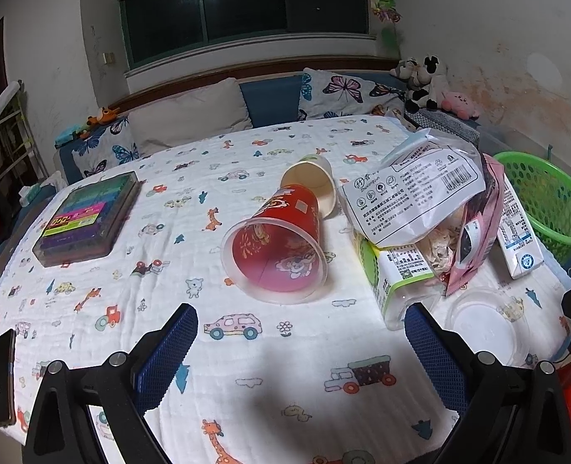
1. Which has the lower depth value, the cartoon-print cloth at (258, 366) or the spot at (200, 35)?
The cartoon-print cloth at (258, 366)
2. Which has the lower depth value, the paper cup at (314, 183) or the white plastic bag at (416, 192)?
The white plastic bag
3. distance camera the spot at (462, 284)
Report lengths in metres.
0.210m
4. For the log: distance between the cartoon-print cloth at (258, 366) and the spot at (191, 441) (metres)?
0.089m
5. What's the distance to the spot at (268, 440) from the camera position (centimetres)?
14.1cm
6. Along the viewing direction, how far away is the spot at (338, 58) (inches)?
54.3in
